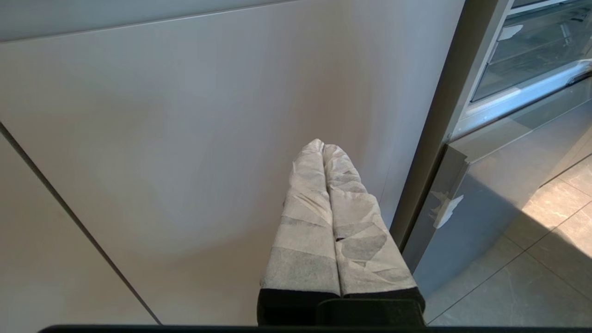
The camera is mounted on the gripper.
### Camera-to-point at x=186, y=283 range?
The camera sees the point at x=186, y=283 at a depth of 46.8 cm.

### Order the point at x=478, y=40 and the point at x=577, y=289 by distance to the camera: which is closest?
Comparing how far the point at x=478, y=40 and the point at x=577, y=289 are from the camera, the nearer is the point at x=478, y=40.

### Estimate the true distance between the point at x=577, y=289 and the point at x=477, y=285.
The distance separating the point at x=577, y=289 and the point at x=477, y=285 is roughly 38.3 cm.

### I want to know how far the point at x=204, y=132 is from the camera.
The point at x=204, y=132 has a depth from the camera of 32.5 cm.

